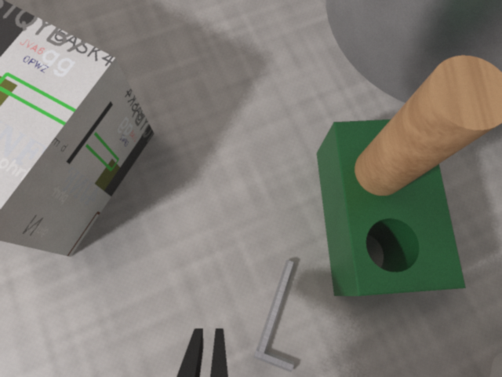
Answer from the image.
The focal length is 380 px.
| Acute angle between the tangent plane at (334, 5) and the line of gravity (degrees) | 6° |
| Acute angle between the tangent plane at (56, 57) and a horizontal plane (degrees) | 0° |
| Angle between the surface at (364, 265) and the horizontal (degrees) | 0° |
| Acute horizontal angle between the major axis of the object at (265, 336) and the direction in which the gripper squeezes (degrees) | 70° |
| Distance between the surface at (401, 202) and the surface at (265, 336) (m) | 0.07 m |
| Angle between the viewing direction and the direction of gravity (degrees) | 16° |
